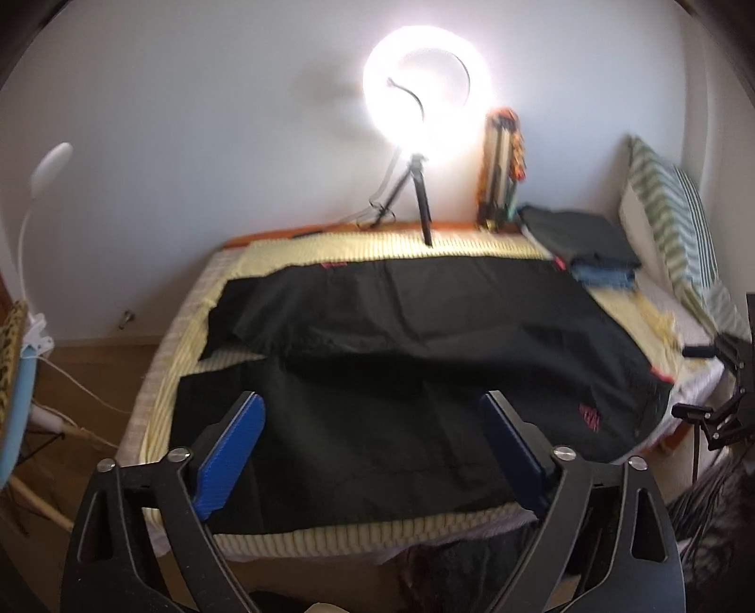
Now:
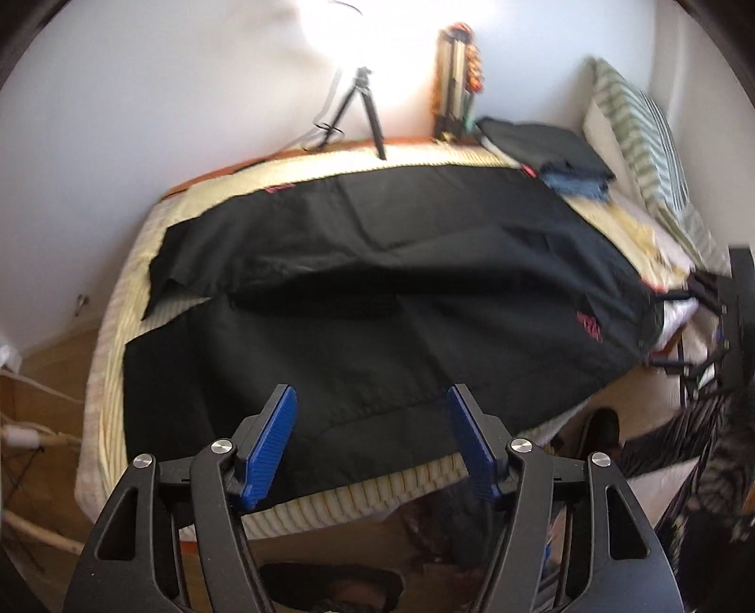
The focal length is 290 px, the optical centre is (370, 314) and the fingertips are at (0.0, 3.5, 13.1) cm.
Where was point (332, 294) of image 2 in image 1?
[369, 373]
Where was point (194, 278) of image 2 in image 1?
[252, 336]
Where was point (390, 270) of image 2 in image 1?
[419, 360]
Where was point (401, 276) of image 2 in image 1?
[428, 366]
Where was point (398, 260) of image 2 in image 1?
[427, 352]
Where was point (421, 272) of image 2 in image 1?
[445, 364]
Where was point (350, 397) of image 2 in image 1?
[371, 458]
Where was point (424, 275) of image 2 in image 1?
[447, 367]
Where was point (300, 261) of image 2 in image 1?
[346, 339]
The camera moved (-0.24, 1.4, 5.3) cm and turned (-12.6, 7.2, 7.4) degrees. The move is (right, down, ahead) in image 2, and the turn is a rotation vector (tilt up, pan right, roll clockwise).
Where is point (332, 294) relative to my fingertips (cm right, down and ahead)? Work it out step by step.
In image 1: (369, 373)
Lens distortion: small
Corrected for the turn = (369, 373) rotated by (12.6, -7.2, -7.4) degrees = (336, 311)
Parallax in y = 311 − 294 = 17 px
Pixels from centre = 311 − 314 = -3 px
Depth = (focal length × move down − pixels from centre × move ahead) ÷ parallax = (290 × 1.4 − (-3) × 5.3) ÷ 17 = (406 − (-15.9)) ÷ 17 = 421.9 ÷ 17 = 24.8 cm
Right of the camera = (x − centre x) × depth ÷ focal length = (332 − 370) × 24.8 ÷ 290 = -3.2 cm
Down from the camera = (y − centre y) × depth ÷ focal length = (294 − 314) × 24.8 ÷ 290 = -1.7 cm
From the fingertips = (right, down, depth) − fingertips = (-3.2, -1.7, 24.8) − (0.0, 3.5, 13.1) = (-3.2, -5.2, 11.7) cm
Between the fingers? no
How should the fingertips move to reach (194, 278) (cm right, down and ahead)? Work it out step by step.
In image 1: (252, 336)
Lens distortion: too large to triangulate
Estimated depth ≈ 25.5 cm
Right of the camera ≈ -17.9 cm
Down from the camera ≈ -3.7 cm
From the fingertips = (right, down, depth) − fingertips = (-17.9, -3.7, 25.5) − (0.0, 3.5, 13.1) = (-17.9, -7.2, 12.4) cm
Between the fingers? no
